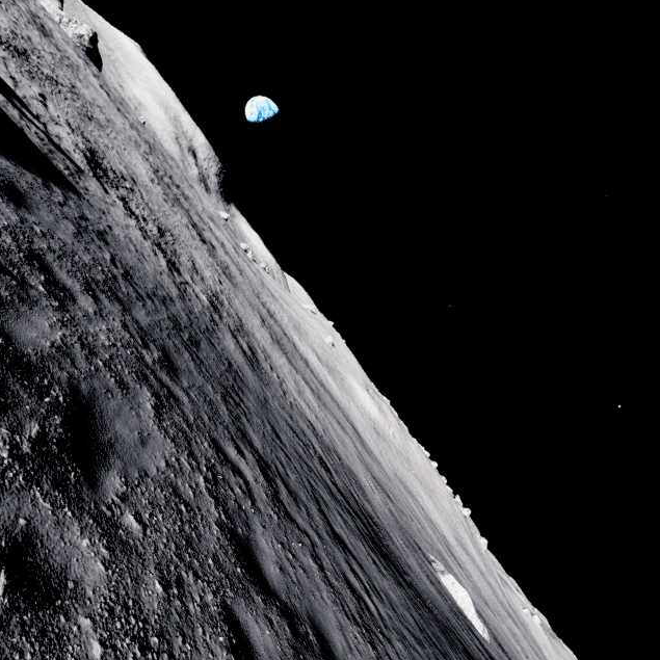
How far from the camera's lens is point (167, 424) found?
4.90m

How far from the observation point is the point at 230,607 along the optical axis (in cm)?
323

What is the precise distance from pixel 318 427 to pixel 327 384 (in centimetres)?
3507

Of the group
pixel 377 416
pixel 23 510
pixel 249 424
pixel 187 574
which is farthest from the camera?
pixel 377 416

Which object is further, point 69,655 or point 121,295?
point 121,295

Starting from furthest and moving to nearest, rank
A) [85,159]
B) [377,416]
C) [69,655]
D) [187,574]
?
[377,416], [85,159], [187,574], [69,655]

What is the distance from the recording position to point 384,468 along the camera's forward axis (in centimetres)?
5156

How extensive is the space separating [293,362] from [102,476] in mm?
36520

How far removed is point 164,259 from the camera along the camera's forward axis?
17.8 meters

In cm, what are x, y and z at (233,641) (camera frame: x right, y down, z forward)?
(-86, 275, 294)

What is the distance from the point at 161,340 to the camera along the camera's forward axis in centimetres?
780

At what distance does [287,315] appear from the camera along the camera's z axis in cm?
7781

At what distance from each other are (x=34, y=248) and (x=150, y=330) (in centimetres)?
271

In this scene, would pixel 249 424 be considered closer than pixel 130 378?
No

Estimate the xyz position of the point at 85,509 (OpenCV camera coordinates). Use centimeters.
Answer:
(-190, 139, 258)

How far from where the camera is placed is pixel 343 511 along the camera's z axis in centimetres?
1243

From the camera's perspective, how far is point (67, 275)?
5.63 metres

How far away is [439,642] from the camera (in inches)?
417

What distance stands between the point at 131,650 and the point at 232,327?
20444mm

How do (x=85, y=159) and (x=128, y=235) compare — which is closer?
(x=128, y=235)

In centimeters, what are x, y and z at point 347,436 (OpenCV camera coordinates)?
(199, 1220, 3827)

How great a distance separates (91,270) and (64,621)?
6.83 meters

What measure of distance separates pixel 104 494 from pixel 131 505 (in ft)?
0.97
